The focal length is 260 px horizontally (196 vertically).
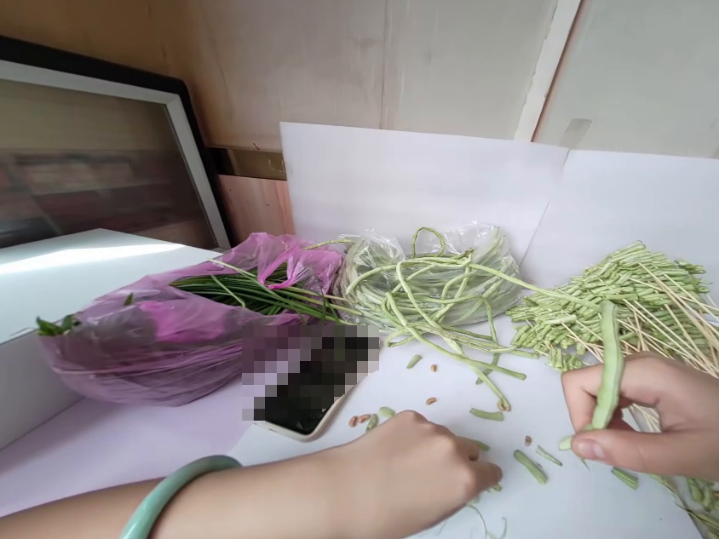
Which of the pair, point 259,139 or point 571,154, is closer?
point 571,154

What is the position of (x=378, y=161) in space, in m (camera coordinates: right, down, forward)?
(0.036, -0.267, 0.477)

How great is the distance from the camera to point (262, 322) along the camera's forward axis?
1.060 ft

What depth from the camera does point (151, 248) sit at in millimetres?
428

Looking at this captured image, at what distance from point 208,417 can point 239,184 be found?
1.877 feet

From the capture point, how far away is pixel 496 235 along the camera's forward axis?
445 mm

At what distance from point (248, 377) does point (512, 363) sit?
12.98 inches

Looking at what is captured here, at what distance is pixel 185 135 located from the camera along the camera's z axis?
0.55m

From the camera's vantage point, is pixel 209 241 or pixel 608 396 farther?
pixel 209 241

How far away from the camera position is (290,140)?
52.0 cm

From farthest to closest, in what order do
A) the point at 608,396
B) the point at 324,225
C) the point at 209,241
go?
the point at 209,241 > the point at 324,225 > the point at 608,396

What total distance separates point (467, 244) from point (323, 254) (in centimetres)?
26.9

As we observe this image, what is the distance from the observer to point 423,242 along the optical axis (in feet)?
1.79

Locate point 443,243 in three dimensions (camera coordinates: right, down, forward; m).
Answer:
(0.173, -0.071, 0.519)

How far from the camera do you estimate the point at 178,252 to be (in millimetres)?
419

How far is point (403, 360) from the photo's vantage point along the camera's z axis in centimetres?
36.6

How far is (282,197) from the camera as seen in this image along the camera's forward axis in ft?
2.06

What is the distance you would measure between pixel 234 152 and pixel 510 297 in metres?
0.72

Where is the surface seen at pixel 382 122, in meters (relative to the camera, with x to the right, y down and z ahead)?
(0.042, -0.350, 0.452)

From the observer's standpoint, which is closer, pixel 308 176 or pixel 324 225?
pixel 308 176

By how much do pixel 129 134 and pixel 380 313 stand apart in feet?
1.92

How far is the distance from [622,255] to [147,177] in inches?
33.04

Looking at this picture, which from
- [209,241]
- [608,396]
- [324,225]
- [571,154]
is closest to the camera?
[608,396]
